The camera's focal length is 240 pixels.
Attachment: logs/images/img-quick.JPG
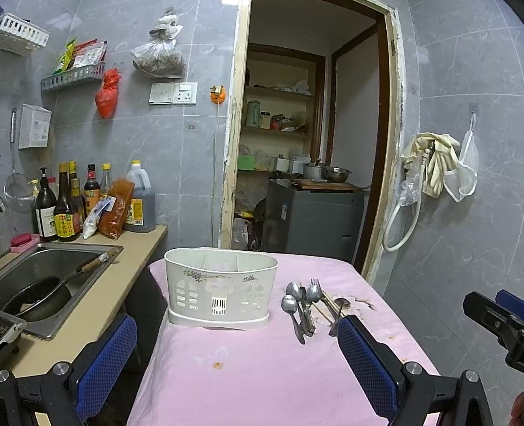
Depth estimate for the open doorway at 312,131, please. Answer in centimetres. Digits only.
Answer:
214.7
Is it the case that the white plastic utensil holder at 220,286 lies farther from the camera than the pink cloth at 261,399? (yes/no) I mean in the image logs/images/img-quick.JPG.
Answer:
Yes.
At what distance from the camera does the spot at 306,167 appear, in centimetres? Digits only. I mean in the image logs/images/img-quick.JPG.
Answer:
167.6
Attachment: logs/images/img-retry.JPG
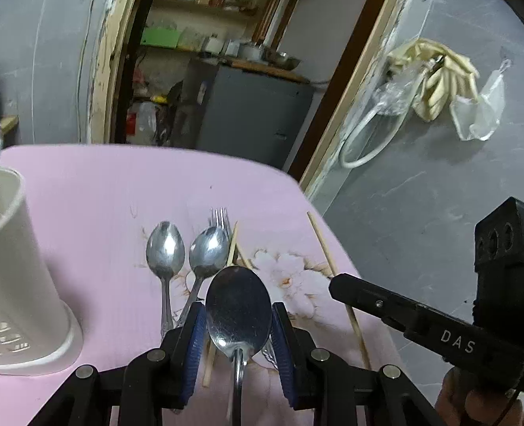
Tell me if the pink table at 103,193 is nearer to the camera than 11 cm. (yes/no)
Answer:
No.
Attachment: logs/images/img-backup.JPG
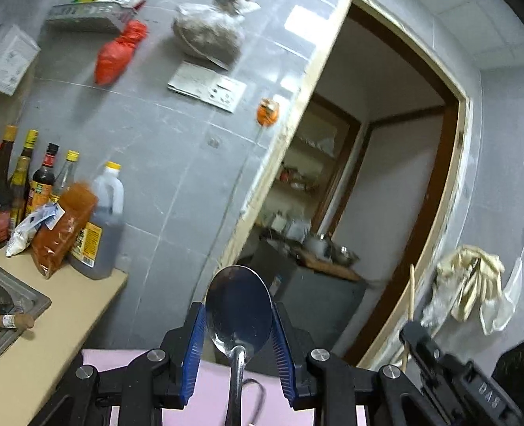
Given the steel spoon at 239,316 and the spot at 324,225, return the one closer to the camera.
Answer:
steel spoon at 239,316
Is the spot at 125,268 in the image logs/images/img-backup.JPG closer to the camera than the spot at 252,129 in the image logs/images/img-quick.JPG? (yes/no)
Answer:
Yes.
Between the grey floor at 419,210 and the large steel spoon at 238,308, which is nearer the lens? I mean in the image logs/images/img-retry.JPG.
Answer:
large steel spoon
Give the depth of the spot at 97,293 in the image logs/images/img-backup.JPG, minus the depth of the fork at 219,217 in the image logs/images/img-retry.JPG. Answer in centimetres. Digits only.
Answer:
10.5
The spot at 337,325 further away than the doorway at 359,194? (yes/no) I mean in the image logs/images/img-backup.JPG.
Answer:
No.
